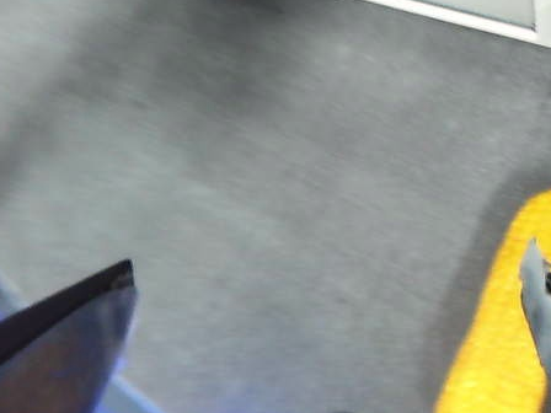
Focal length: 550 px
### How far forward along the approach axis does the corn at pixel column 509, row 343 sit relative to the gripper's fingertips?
0.085 metres.

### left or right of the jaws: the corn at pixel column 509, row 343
Right.

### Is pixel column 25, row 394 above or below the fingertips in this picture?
Below.

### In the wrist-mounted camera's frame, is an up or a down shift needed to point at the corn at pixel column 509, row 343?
Down.

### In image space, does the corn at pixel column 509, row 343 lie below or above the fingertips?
Below.

